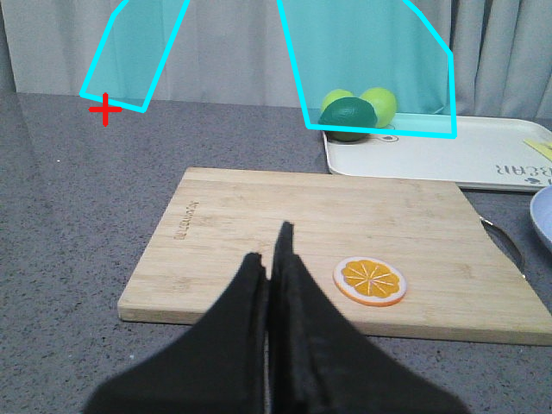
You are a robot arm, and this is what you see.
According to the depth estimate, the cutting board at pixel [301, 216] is 0.434 metres from the camera.
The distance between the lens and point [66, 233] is 0.419 metres.
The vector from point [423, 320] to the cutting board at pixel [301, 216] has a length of 0.160 metres.
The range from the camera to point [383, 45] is 0.760 metres.
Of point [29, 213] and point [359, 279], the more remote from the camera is point [29, 213].
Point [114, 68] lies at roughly 0.794 metres from the camera.
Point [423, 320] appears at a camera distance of 0.315 metres.
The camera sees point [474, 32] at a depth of 0.735 metres.
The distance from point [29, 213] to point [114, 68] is 0.427 metres.
